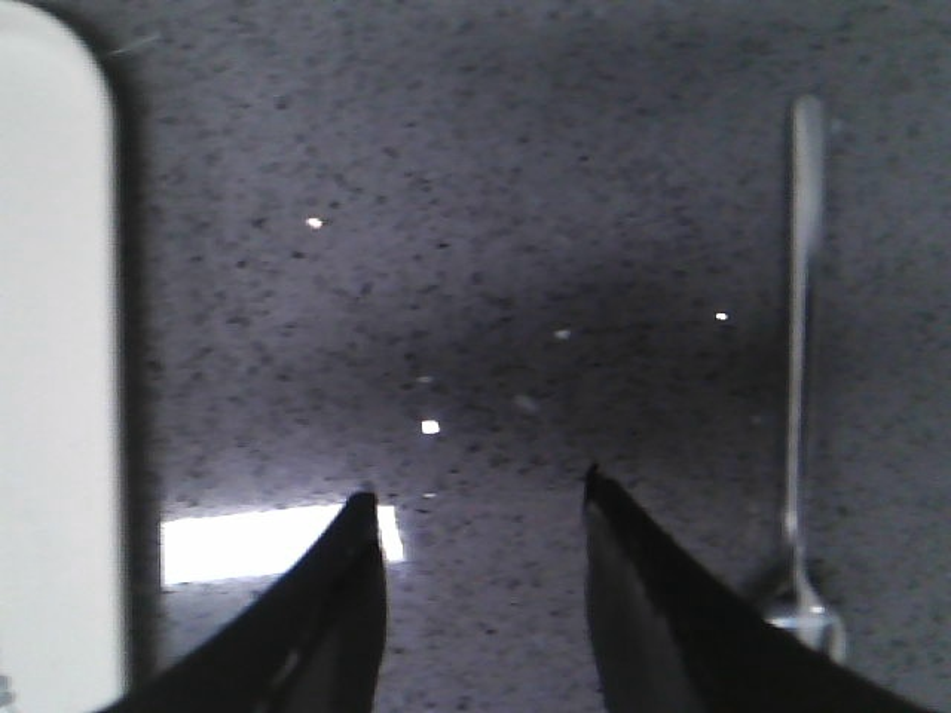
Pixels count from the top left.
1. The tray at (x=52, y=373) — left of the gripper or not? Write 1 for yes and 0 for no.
1
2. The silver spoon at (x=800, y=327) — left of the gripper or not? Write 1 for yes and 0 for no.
0
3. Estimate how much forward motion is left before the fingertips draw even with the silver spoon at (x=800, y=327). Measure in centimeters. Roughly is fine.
11 cm
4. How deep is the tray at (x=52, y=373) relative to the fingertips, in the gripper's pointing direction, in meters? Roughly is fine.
0.09 m
